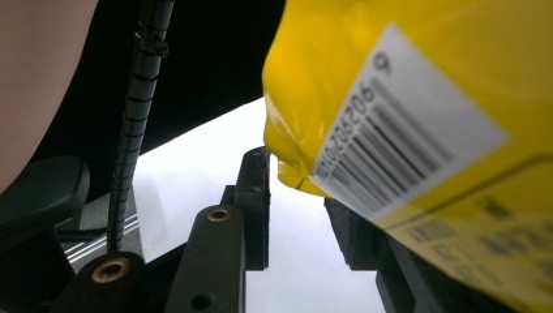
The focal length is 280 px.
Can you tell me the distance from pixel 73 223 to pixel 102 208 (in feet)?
0.455

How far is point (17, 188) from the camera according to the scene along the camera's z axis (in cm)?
24.6

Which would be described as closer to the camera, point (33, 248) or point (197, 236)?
point (197, 236)

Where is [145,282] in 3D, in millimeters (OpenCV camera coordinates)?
(-29, 28, 62)

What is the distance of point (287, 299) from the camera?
21.5 centimetres

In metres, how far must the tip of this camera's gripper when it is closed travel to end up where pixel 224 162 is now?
0.239

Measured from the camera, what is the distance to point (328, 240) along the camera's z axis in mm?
240

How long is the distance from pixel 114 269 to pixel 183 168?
0.301 m

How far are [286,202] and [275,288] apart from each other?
0.268ft

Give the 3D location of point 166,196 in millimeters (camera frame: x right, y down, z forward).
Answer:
(-126, 46, 326)

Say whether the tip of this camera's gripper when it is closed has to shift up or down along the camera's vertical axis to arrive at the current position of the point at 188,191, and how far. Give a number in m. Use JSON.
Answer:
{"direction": "down", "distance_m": 0.033}

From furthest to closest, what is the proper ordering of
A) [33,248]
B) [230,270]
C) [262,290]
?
1. [33,248]
2. [262,290]
3. [230,270]

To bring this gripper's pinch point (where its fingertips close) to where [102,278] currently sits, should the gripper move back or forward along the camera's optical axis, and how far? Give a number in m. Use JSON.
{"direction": "back", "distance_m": 0.054}

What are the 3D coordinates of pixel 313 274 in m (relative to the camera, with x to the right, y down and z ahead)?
(0.030, 0.093, 0.223)

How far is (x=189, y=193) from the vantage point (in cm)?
32.0

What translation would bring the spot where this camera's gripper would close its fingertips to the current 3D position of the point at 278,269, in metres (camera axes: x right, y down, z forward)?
(-0.007, 0.087, 0.121)

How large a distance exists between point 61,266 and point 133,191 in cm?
10.5

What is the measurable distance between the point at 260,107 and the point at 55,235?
275 millimetres

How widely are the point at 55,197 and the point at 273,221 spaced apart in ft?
0.615

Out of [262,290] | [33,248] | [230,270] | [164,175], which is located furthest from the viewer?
[164,175]

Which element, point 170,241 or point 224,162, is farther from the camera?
point 224,162

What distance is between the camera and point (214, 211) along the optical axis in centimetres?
7.7

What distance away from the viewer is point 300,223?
0.259 metres

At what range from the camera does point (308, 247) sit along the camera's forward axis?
0.241 m

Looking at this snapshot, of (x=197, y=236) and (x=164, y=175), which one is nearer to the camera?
(x=197, y=236)

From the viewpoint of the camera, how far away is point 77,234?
1.172 metres

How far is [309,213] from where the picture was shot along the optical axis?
0.263 meters
